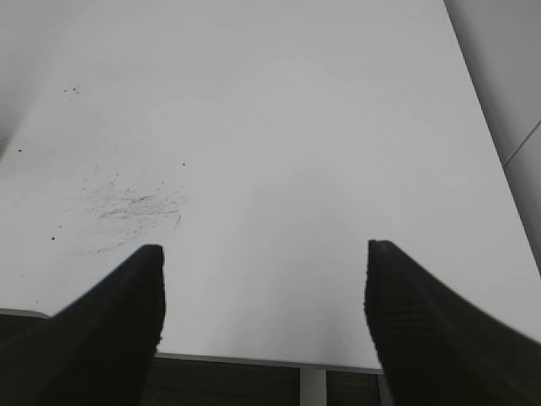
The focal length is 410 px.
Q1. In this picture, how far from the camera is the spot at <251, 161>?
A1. 44.5 centimetres.

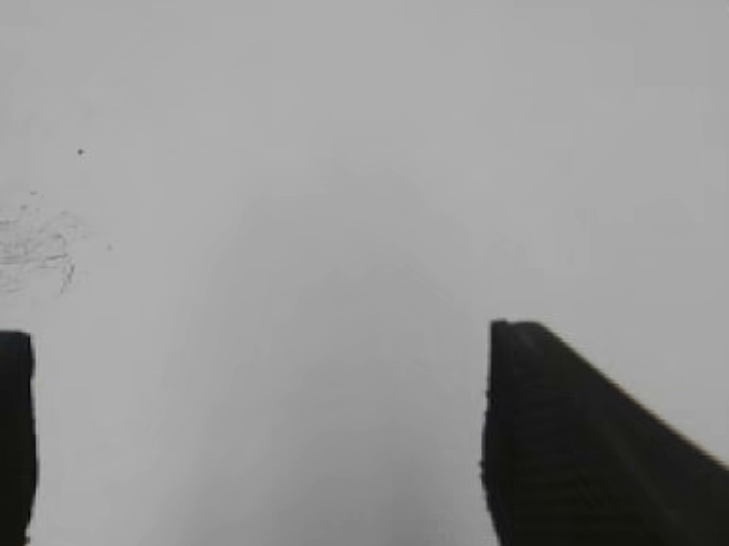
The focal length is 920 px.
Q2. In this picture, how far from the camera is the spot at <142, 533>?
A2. 34.0 centimetres.

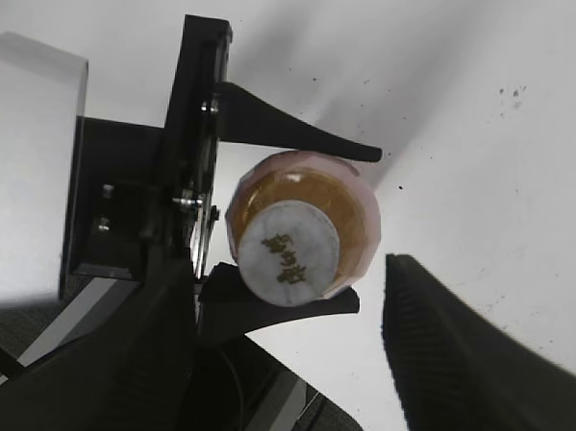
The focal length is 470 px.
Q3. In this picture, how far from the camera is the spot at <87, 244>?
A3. 18.0 centimetres.

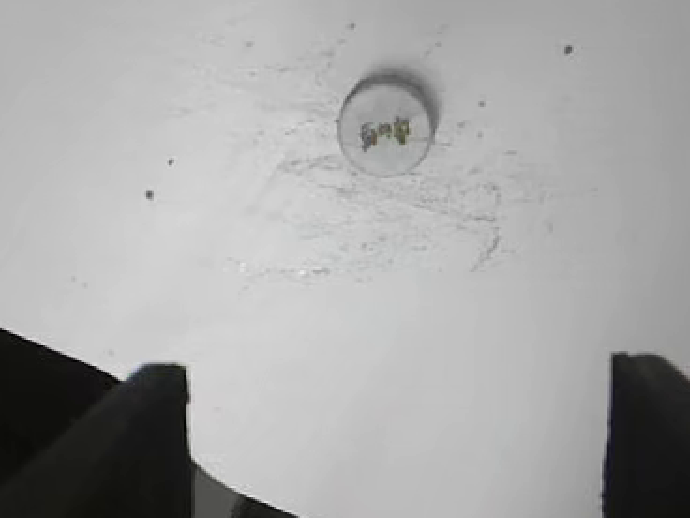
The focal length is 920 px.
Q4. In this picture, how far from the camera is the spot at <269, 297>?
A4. 31.0 centimetres.

